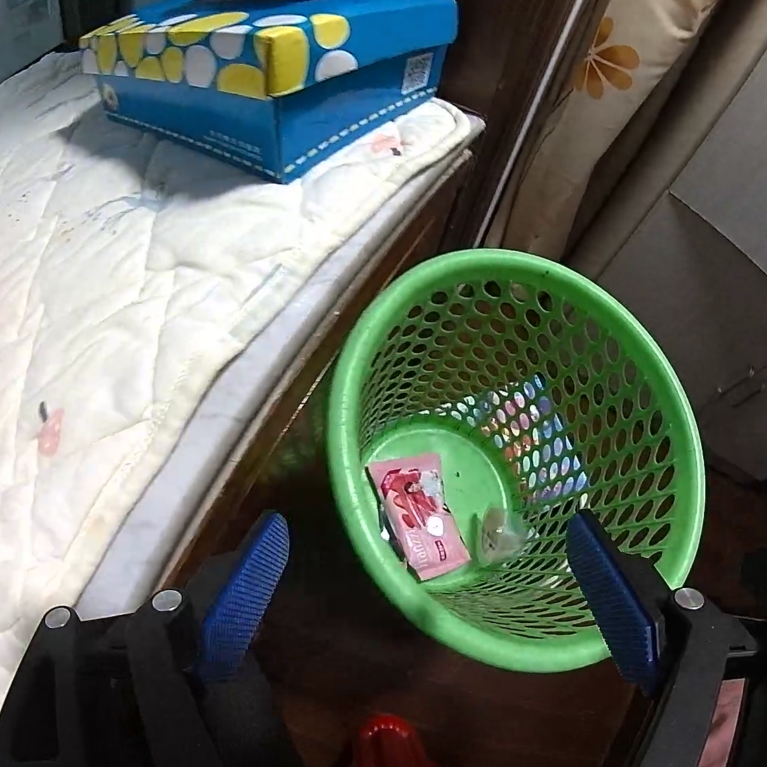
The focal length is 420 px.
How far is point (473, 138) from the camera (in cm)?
26.9
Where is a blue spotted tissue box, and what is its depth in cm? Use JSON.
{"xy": [275, 81], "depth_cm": 12.8}
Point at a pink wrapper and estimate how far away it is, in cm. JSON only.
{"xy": [422, 510], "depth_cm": 42.8}
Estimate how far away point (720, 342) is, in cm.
57.6
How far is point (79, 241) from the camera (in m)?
0.157
